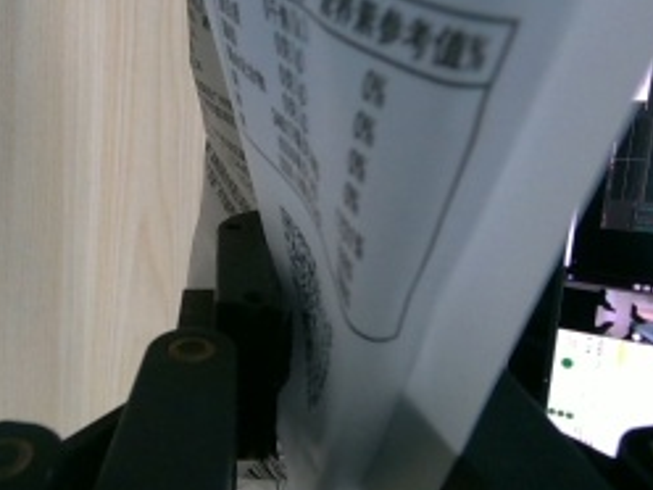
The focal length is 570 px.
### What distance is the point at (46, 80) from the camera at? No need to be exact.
I'd say 8 inches.

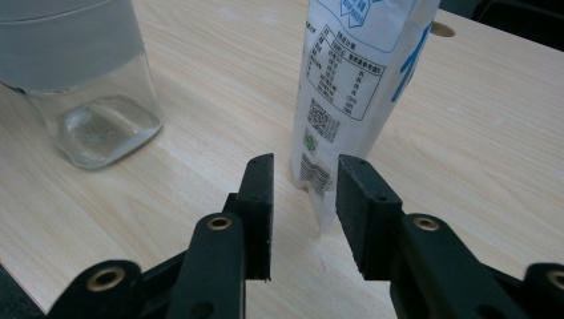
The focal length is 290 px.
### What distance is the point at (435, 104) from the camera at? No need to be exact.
I'd say 12 inches.

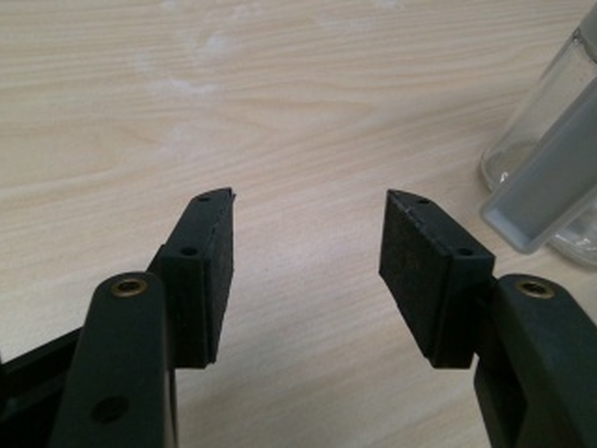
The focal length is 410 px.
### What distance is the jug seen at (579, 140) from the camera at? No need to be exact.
I'd say 4 inches.

